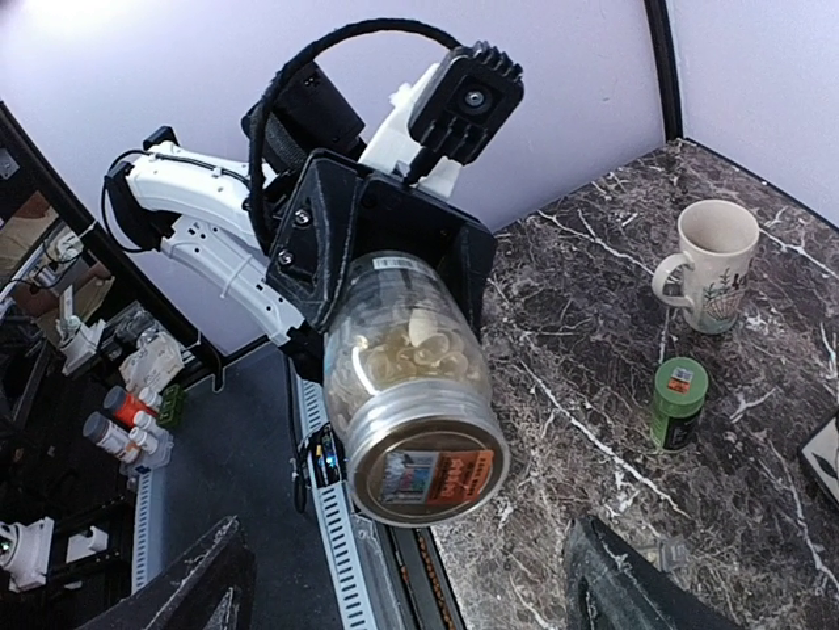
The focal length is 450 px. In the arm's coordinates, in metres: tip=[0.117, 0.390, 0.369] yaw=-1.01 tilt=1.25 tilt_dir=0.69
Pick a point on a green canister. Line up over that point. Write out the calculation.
Green canister: pixel (679, 377)
Where the gripper would land: (554, 628)
Error right in the image: about 0.155 m
Error up in the image: about 0.173 m
Image right, in the arm's axes = (cos(yaw), sin(yaw)) = (cos(-1.01), sin(-1.01)) = (0.532, -0.847)
Image up, in the arm's axes = (-sin(yaw), cos(yaw)) = (0.847, 0.532)
Move = error right * image right + error up * image up = 0.155 * (0.532, -0.847) + 0.173 * (0.847, 0.532) = (0.229, -0.039) m
Goal = tip + move = (0.117, 0.390) + (0.229, -0.039) = (0.346, 0.351) m
Length of the move = sqrt(0.229^2 + (-0.039)^2) = 0.232 m
Lined up to begin with (within 0.02 m)? 0.232 >= 0.02, so no
